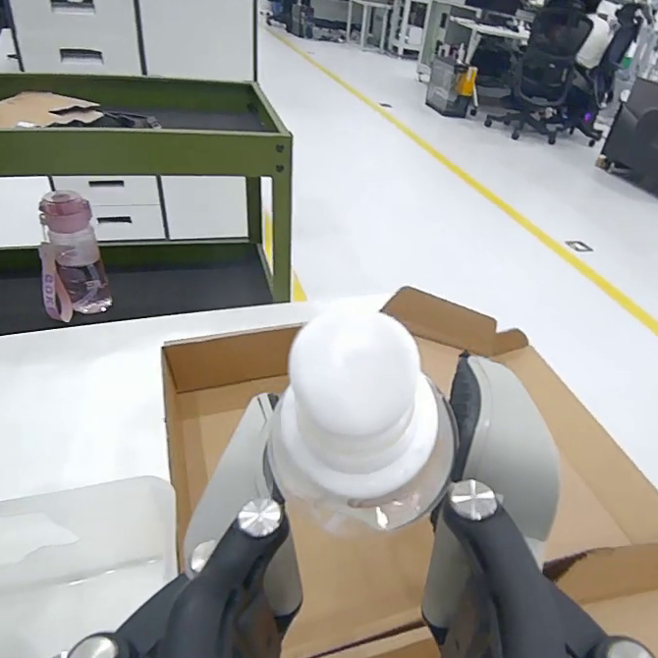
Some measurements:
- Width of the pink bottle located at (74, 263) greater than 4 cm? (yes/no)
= Yes.
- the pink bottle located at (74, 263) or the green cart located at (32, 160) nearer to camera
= green cart
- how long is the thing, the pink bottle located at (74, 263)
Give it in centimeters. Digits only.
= 22.5
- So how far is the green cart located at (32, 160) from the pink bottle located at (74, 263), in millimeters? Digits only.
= 298
